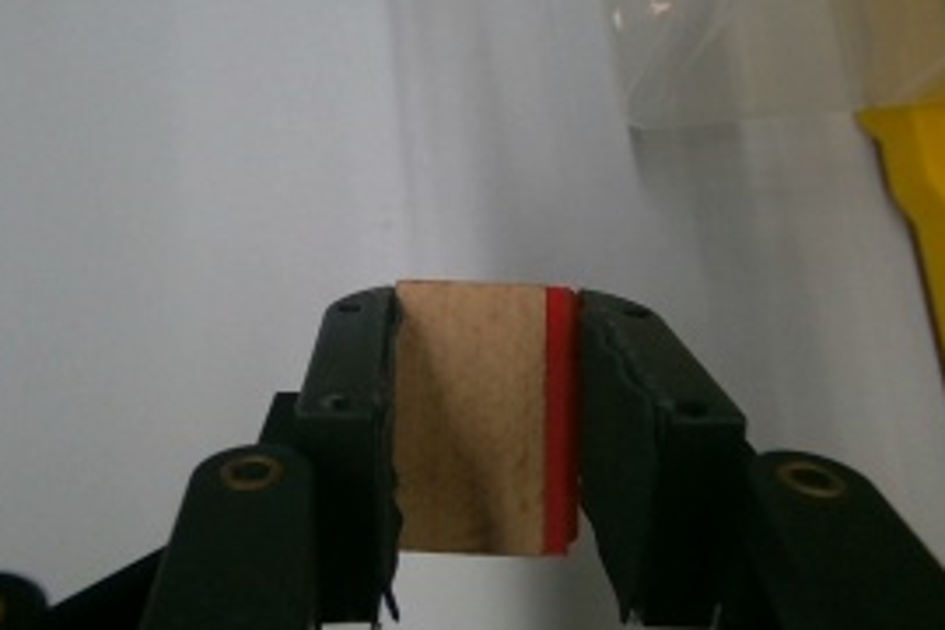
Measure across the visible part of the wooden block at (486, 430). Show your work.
Real span: about 3.0 cm
Edge pixels: (486, 285), (486, 554)
Span in pixels = 554 - 285 = 269 px
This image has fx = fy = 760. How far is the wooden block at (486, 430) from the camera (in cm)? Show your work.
Distance = focal length * real span / span in pixels = 760 * 3.0 / 269 = 8.5 cm
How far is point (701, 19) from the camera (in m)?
0.14
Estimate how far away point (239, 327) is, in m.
0.20
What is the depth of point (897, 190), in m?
0.20
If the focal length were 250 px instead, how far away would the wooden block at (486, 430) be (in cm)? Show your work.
Distance = focal length * real span / span in pixels = 250 * 3.0 / 269 = 2.8 cm
